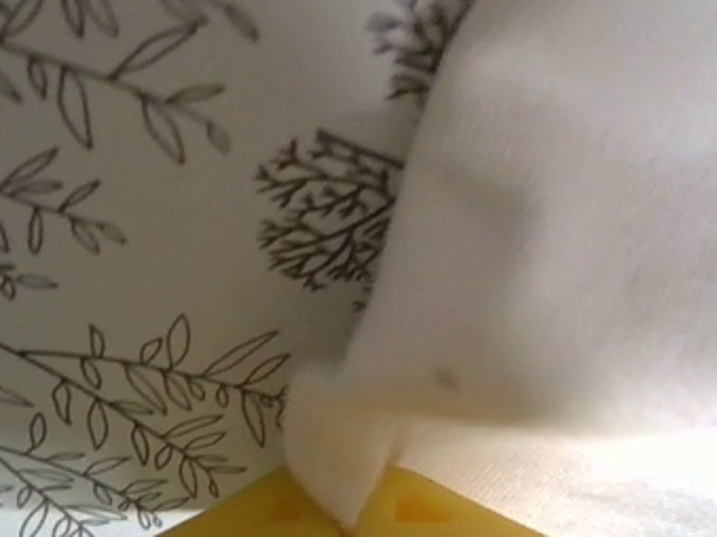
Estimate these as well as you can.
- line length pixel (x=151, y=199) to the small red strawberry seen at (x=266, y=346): not in frame
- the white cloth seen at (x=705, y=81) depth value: 0.066m
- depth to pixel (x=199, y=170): 0.066m
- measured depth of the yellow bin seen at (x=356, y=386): not in this picture
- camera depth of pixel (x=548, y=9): 0.060m
